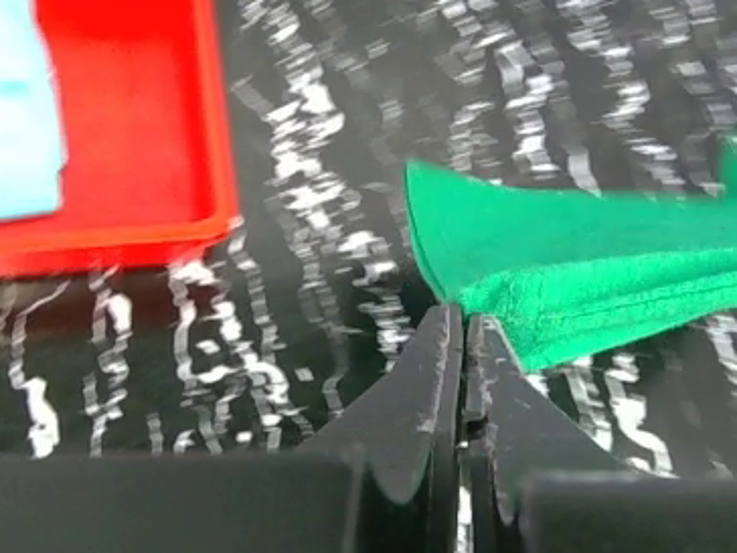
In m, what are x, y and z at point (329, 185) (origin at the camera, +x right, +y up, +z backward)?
(-0.031, 0.074, -0.648)

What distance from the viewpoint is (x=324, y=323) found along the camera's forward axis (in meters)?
0.60

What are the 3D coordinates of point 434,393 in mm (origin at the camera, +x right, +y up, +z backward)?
(8, -15, -100)

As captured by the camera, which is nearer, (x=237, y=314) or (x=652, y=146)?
(x=237, y=314)

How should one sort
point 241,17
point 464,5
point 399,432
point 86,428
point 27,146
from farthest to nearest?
1. point 464,5
2. point 241,17
3. point 27,146
4. point 86,428
5. point 399,432

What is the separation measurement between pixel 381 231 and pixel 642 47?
379 mm

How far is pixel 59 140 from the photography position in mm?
595

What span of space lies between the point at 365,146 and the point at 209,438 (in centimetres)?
26.7

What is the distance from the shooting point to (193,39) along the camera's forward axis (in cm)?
60.3

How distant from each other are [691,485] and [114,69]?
2.184 feet

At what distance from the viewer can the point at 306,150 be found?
0.66 meters

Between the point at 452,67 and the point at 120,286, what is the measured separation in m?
0.35

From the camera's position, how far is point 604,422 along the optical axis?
0.61 metres

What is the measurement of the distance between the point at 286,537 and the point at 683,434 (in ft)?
2.16

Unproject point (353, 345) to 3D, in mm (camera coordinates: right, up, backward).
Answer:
(-10, -51, -598)

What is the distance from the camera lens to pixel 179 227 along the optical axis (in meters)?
0.53

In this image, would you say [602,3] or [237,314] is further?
[602,3]

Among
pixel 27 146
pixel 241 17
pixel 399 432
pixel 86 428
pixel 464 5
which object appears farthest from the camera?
pixel 464 5

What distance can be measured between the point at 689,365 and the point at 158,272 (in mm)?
434

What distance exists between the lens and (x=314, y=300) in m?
0.61

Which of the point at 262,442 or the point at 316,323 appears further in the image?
the point at 316,323

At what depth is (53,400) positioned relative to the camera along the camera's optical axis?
21.35 inches

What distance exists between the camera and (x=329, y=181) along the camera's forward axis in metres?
0.65
